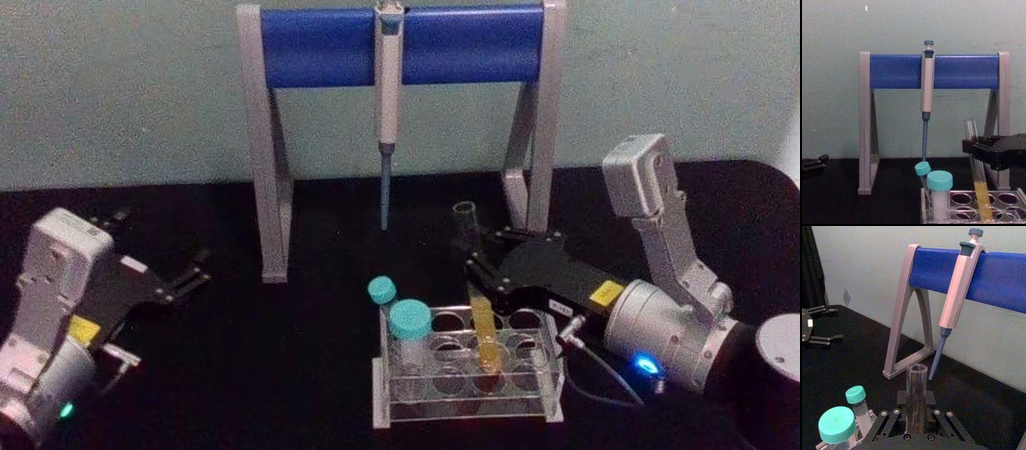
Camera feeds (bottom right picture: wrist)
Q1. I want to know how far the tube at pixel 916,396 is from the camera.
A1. The camera is 0.140 meters from the tube at pixel 916,396.

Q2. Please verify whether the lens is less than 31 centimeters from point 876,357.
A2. No

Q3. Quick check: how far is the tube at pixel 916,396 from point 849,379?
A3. It's about 0.316 meters.

